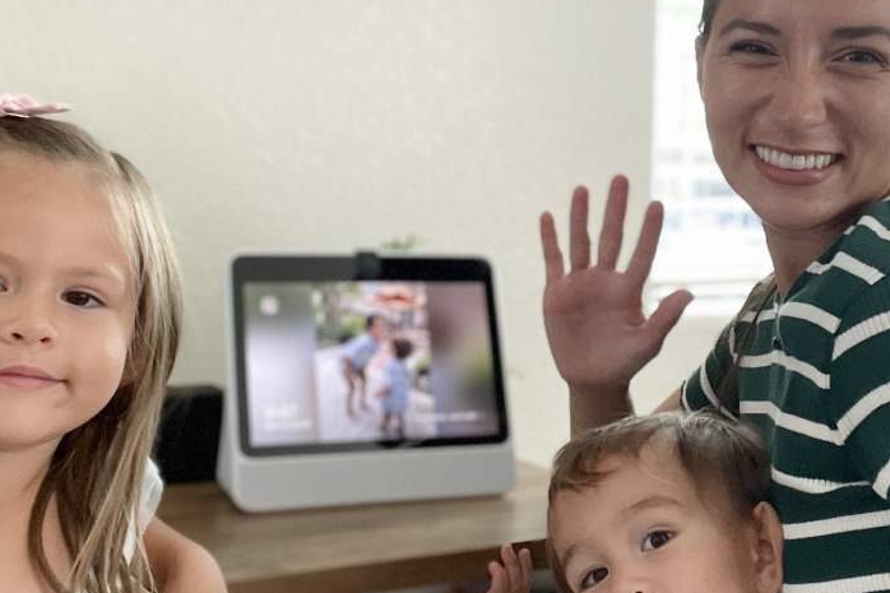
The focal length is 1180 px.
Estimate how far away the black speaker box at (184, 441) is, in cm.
140.1
